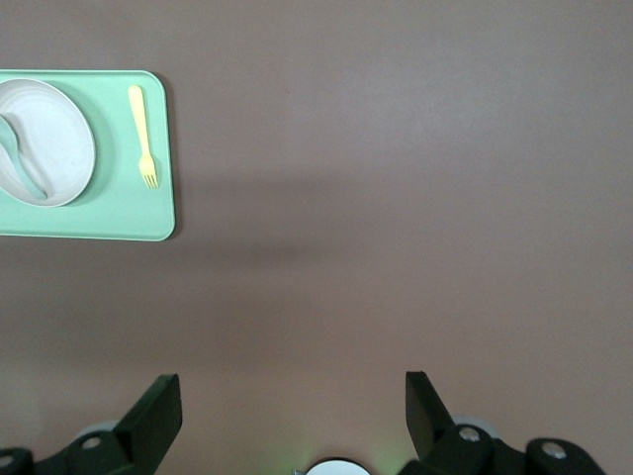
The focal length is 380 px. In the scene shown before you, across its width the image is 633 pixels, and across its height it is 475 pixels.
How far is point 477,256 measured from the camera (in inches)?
23.83

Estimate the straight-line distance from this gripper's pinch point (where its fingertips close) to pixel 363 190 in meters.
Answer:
0.459

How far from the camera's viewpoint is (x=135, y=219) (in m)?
0.636

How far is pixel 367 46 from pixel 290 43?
0.111m

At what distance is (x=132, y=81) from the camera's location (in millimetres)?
579

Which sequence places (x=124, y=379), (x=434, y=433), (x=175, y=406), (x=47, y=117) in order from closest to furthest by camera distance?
(x=434, y=433)
(x=175, y=406)
(x=47, y=117)
(x=124, y=379)

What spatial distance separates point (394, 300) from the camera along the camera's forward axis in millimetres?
636

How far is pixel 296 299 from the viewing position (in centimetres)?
65.1

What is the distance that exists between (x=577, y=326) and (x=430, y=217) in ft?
1.001

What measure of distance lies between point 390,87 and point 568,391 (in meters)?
0.588

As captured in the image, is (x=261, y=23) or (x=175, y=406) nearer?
(x=175, y=406)

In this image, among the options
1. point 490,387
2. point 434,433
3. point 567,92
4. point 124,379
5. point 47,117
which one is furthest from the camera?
point 124,379

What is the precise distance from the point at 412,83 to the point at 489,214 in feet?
0.748

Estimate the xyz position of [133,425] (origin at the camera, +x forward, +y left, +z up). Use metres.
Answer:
(0.114, 0.056, -0.056)

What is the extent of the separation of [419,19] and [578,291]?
48.2cm

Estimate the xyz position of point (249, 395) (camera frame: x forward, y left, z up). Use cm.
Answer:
(70.8, 12.9, -29.0)

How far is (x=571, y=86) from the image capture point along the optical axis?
0.532m

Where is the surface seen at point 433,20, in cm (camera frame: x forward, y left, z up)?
(52.7, -15.9, 30.4)

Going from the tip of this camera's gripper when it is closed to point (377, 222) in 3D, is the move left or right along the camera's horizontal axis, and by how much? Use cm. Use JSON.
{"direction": "right", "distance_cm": 10.3}

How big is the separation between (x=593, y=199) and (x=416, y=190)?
0.862 ft

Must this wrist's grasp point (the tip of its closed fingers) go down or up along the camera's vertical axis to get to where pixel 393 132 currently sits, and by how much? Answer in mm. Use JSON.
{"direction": "up", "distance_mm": 219}

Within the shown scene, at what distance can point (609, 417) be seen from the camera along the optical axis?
2.150 ft

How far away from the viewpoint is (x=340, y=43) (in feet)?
1.787

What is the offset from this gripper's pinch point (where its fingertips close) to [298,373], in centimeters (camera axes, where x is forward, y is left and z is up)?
(52.4, 2.7, -18.2)

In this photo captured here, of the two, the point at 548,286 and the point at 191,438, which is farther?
the point at 191,438

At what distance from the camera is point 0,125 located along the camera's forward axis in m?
0.592

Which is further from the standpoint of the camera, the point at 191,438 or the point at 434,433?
the point at 191,438
